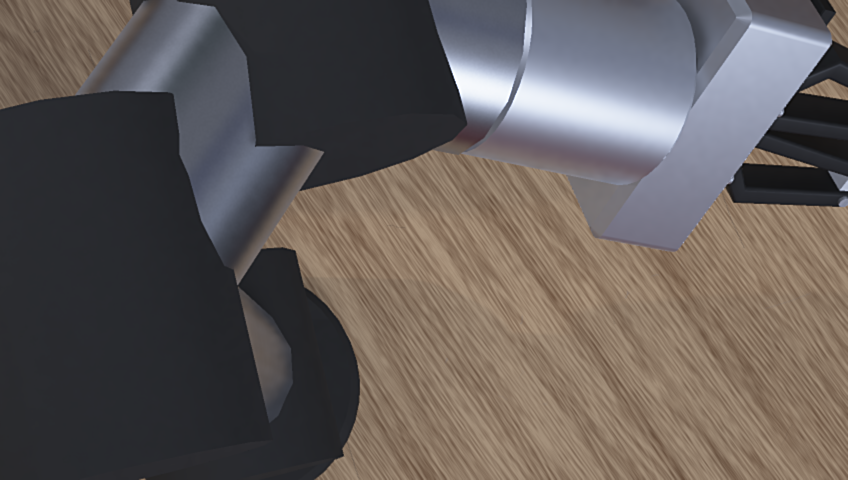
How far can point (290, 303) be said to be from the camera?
872mm

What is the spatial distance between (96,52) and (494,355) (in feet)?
0.935

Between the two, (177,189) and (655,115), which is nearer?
(177,189)

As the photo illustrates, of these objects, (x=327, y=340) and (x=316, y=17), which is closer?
(x=316, y=17)

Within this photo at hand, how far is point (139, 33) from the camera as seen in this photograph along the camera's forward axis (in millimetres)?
549

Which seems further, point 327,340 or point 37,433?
point 327,340

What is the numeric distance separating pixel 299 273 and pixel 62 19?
0.811 feet

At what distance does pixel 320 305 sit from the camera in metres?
0.980

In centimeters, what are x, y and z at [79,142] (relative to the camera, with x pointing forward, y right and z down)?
(50.4, -9.6, -2.7)

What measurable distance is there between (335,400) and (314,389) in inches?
4.09

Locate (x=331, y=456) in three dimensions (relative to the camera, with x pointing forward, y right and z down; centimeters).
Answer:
(86.5, -4.4, 10.4)

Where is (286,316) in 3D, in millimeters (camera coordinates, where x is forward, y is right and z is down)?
(867, -66, 37)

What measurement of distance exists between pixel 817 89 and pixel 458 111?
0.508 metres

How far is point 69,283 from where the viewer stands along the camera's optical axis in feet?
1.624

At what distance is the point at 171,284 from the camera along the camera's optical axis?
50.8 centimetres

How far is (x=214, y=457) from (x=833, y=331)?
0.543 metres

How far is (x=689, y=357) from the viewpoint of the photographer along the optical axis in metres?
1.010

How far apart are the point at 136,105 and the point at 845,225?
597 mm

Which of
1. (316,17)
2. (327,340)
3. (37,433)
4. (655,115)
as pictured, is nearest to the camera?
(37,433)

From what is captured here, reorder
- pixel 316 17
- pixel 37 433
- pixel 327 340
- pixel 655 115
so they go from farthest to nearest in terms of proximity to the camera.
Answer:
pixel 327 340 > pixel 655 115 > pixel 316 17 > pixel 37 433

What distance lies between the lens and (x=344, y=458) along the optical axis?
1002 mm

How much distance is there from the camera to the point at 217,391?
20.10 inches

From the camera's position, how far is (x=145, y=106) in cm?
51.9
